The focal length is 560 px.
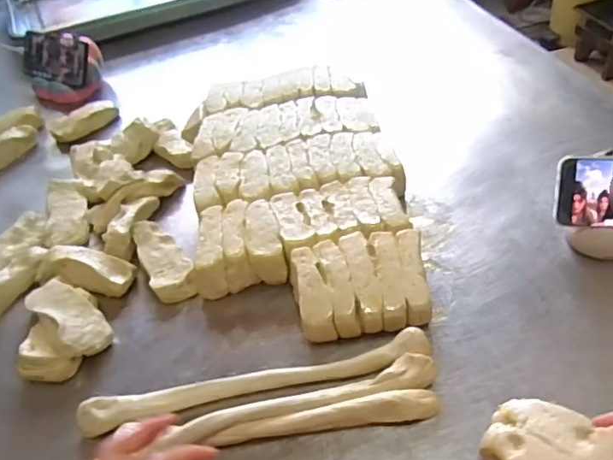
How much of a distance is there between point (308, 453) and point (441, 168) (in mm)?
399

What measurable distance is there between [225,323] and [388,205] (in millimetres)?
215

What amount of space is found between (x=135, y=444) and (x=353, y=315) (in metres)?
0.22

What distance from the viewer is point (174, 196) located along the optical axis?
2.437ft

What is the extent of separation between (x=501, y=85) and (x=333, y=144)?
1.023 ft

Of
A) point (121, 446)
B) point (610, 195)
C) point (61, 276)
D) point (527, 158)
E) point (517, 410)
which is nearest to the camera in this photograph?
point (121, 446)

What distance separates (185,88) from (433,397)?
2.447ft

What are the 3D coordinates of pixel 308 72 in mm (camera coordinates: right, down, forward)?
(6, -236, 860)

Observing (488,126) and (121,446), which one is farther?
(488,126)

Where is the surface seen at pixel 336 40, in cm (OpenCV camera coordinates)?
(6.0, -35.1, 106.3)

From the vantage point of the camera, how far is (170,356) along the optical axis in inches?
21.89

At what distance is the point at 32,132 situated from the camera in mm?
853

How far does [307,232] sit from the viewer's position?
594 millimetres

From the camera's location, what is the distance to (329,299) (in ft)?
1.73

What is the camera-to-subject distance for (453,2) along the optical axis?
110.8 cm

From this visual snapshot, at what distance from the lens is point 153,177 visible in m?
0.72

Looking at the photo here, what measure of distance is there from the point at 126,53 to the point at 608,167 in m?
0.85

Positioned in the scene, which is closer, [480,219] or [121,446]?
[121,446]

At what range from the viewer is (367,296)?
526mm

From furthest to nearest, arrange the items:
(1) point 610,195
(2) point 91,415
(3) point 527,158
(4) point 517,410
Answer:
(3) point 527,158
(1) point 610,195
(2) point 91,415
(4) point 517,410

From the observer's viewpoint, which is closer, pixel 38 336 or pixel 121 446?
pixel 121 446

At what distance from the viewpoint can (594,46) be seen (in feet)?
6.80

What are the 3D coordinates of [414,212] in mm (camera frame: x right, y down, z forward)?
(132, -20, 665)
